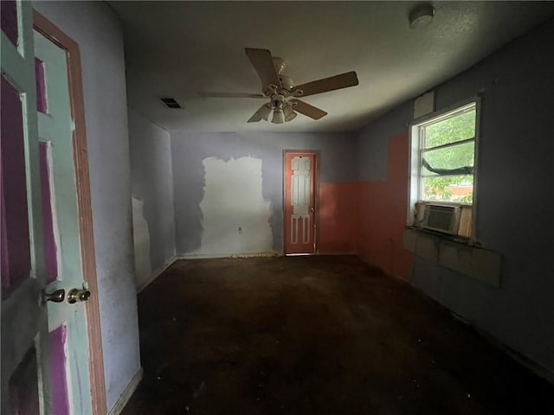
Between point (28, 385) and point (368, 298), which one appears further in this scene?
point (368, 298)

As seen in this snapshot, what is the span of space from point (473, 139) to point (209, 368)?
300cm

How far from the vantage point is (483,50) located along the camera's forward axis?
6.57ft

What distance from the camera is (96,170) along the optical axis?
132cm

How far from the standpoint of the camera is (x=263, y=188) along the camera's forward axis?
4824mm

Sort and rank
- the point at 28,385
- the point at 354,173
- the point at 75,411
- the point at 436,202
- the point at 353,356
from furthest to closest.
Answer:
the point at 354,173 → the point at 436,202 → the point at 353,356 → the point at 75,411 → the point at 28,385

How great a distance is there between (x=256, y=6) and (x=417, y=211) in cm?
283

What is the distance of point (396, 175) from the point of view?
3.52 metres

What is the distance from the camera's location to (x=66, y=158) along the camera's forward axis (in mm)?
1106

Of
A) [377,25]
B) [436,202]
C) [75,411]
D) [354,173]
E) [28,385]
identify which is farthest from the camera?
[354,173]

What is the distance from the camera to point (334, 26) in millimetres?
1646

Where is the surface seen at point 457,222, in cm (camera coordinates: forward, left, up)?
(256, -184, -15)

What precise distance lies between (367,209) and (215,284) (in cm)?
282

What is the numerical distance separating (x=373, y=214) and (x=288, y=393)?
3.23 metres

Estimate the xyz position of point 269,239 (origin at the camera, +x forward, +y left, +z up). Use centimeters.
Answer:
(490, 14, -62)

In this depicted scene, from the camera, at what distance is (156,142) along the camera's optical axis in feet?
13.2

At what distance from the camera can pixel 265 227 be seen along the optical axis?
488 centimetres

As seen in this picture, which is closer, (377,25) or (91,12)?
(91,12)

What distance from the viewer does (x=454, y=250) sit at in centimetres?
247

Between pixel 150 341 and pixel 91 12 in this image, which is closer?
pixel 91 12

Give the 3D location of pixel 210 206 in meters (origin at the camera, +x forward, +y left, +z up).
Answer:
(4.80, 1.26, 0.02)

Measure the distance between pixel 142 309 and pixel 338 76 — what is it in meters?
3.00

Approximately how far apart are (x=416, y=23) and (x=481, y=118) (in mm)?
1181
